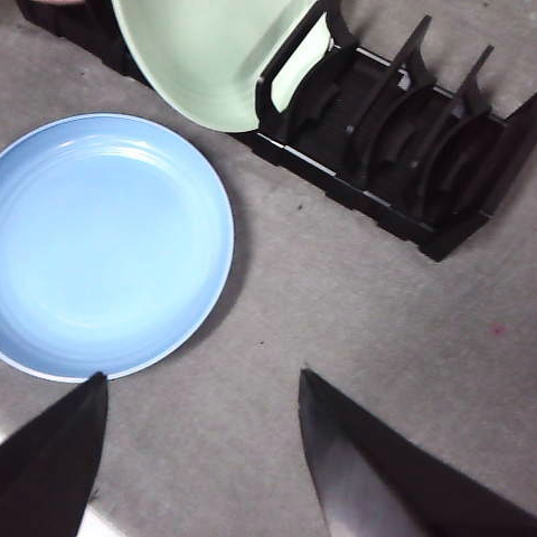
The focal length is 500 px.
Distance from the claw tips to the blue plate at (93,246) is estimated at 27cm.
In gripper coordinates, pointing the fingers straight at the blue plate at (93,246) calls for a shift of 8cm left and 5cm down.
